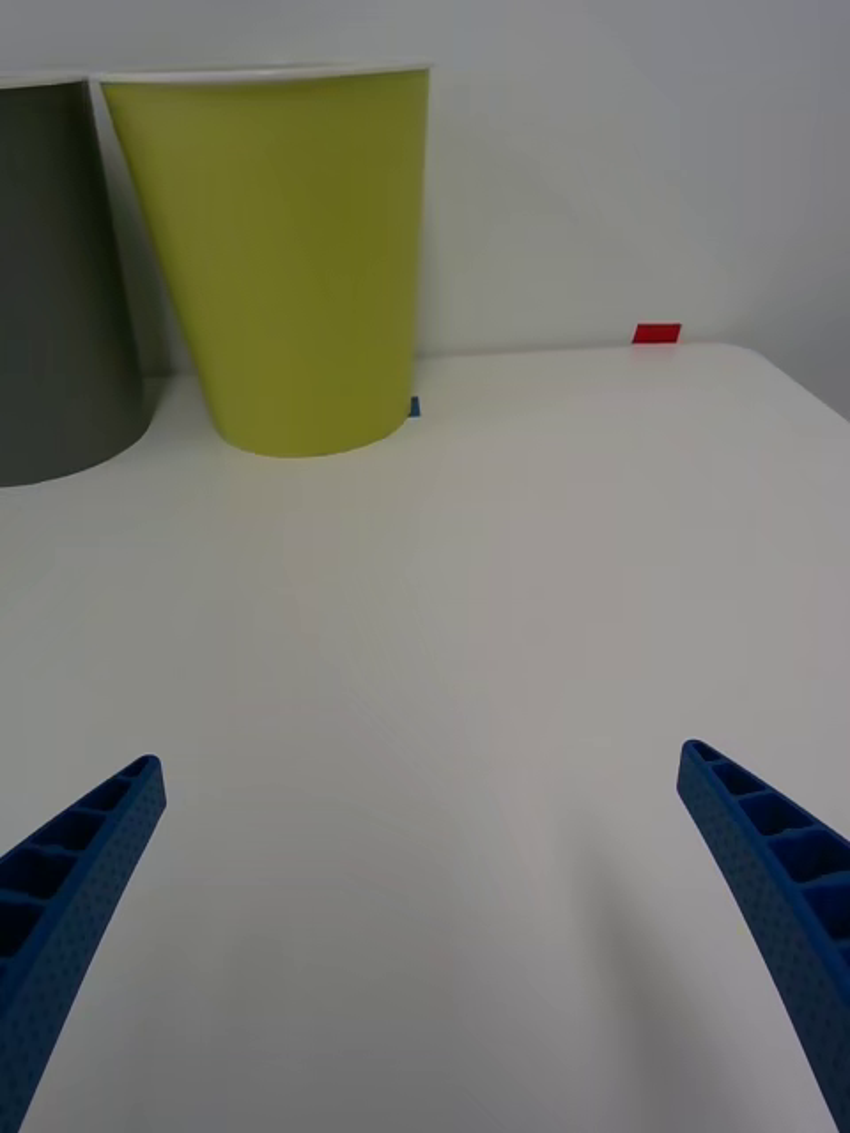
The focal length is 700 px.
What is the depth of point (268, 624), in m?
0.358
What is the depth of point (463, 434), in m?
0.523
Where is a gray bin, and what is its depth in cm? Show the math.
Location: (69, 372)
Edges: (73, 82), (73, 471)
Size in pixels = 471 - 82 = 389 px
Real size ≈ 23.5 cm
Distance from the camera = focal length · real size / size in pixels = 700 · 23.5 / 389 = 42.3 cm
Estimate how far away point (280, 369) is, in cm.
45.2
